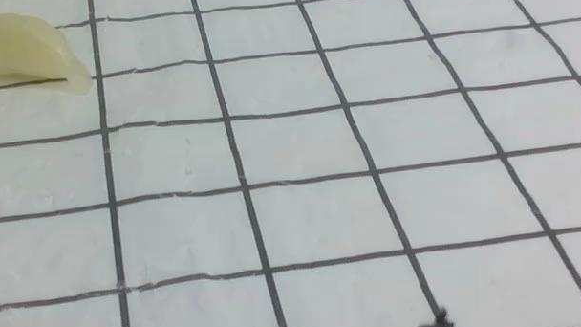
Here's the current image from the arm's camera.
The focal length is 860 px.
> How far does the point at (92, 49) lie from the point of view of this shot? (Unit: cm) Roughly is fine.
37 cm
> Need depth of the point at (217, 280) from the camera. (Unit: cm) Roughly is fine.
28 cm
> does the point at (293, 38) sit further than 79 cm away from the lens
No
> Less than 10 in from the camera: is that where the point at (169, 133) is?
No
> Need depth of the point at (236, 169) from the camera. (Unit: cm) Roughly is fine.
31 cm
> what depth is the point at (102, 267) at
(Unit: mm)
278 mm
